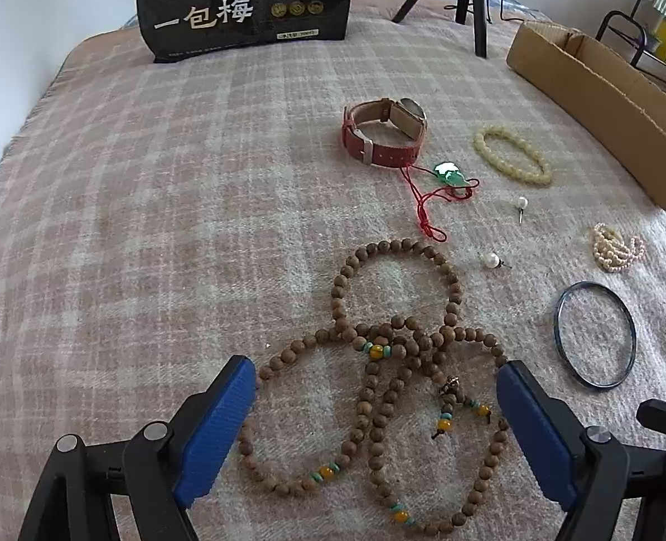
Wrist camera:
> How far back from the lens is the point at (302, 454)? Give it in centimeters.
13.4cm
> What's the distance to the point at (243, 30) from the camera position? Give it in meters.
0.300m
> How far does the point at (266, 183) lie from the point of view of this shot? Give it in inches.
8.1in
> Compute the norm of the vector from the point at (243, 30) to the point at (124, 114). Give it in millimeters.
156mm
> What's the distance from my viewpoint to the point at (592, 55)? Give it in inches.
12.1in
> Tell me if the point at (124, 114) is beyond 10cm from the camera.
yes
